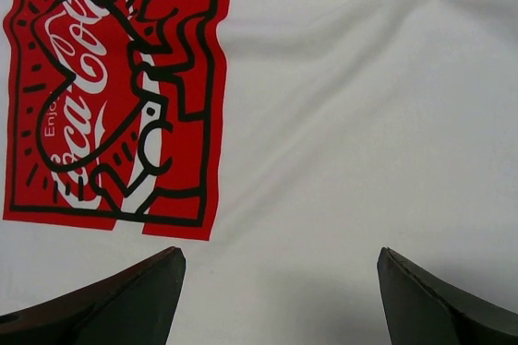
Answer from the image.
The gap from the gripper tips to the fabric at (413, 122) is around 12.0 cm.
